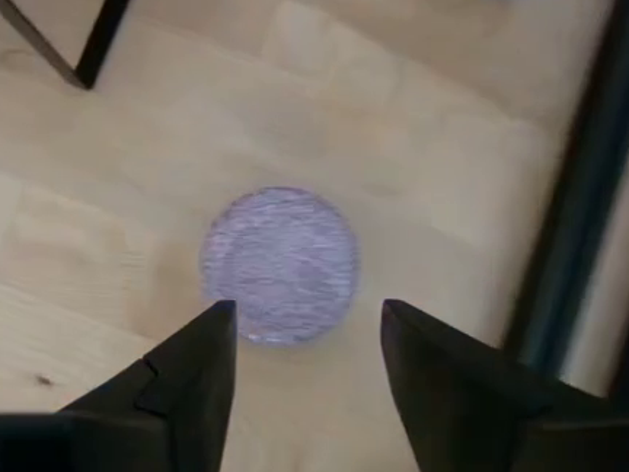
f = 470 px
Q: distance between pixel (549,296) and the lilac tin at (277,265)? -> 5.3 inches
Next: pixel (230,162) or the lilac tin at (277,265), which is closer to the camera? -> the lilac tin at (277,265)
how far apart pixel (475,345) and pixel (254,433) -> 6.5 inches
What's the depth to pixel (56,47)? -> 8.5 inches
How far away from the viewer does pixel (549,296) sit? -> 9.2 inches
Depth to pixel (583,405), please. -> 2.5 inches
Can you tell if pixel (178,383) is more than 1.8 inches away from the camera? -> yes
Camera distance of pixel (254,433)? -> 8.7 inches
